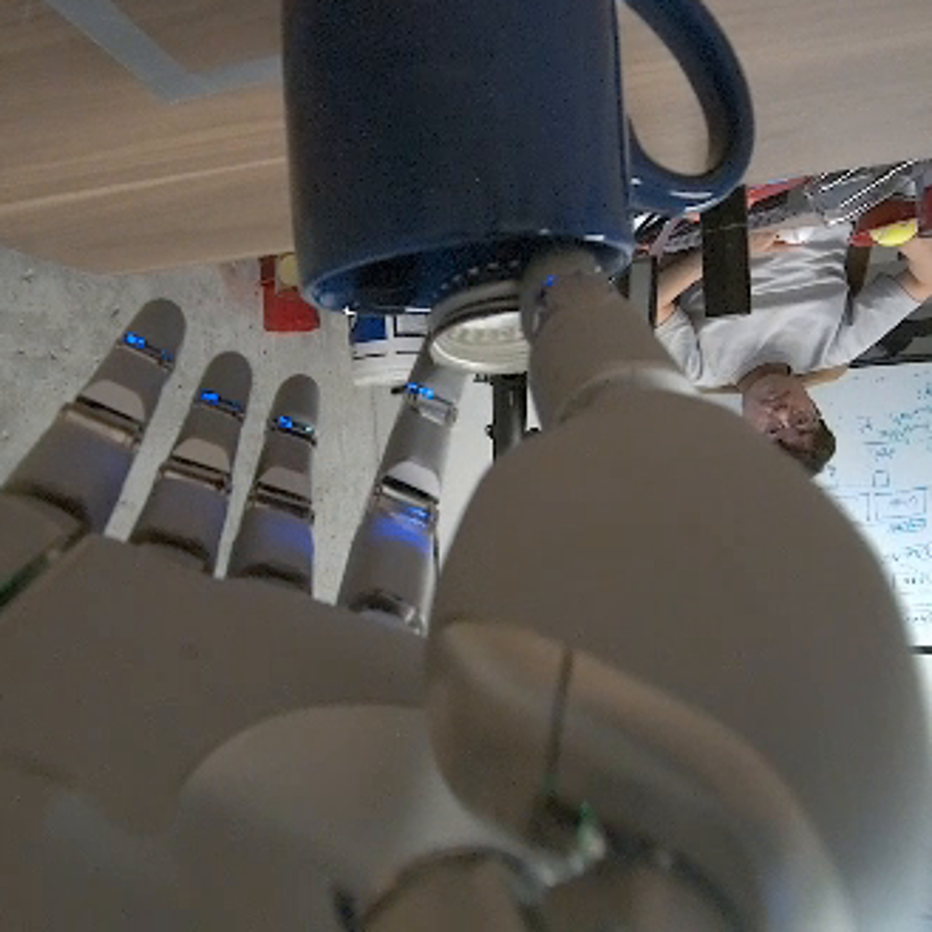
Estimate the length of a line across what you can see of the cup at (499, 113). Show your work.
Actual span: about 11.5 cm
Edge pixels: (287, 113), (752, 113)
Span in pixels = 752 - 287 = 465 px
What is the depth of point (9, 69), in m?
0.239
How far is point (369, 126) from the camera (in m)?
0.126
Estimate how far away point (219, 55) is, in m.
0.241
